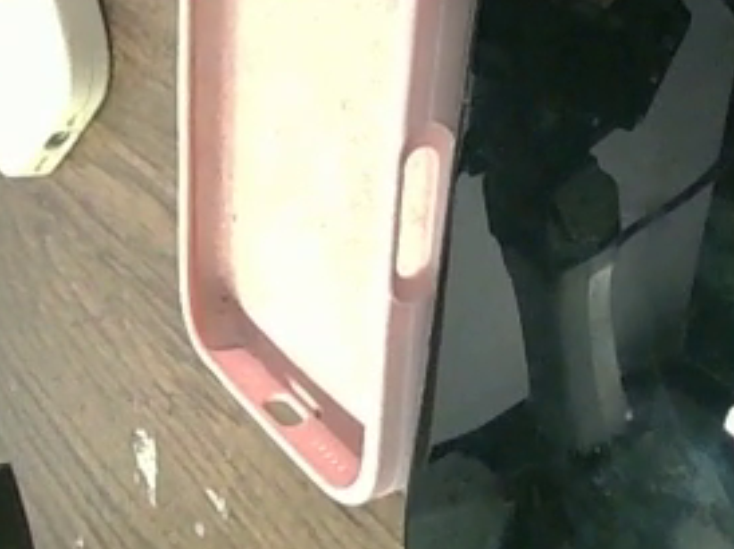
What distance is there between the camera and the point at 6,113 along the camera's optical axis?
301 mm

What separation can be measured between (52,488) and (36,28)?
0.165 metres

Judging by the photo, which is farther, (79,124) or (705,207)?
(79,124)

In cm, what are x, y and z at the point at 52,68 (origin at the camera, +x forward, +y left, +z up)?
(26.6, 7.7, 5.1)

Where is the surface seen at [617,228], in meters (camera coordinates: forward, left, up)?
(0.119, -0.029, 0.005)

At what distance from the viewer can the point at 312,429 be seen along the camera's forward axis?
7.28 inches

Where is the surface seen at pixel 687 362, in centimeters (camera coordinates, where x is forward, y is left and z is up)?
(11.3, -3.5, -1.0)

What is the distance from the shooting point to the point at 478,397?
0.488 ft

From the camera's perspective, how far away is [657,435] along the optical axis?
119 millimetres

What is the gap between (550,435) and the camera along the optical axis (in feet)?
0.445

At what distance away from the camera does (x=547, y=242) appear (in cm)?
12.9

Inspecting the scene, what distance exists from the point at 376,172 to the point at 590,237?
0.166ft

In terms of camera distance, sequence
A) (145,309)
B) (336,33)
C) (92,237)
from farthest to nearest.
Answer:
(92,237) > (145,309) > (336,33)

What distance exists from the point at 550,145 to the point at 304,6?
0.068 m

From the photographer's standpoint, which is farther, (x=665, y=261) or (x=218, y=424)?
(x=218, y=424)

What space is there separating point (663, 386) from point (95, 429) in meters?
0.233

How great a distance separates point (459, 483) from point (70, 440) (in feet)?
0.700

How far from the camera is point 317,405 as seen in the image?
18.8 centimetres

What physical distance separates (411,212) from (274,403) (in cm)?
5.8

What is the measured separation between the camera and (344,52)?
0.552 feet

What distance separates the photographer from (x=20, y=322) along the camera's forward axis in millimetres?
371

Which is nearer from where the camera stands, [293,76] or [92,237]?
[293,76]

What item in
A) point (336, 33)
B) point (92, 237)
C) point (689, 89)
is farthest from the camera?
point (92, 237)
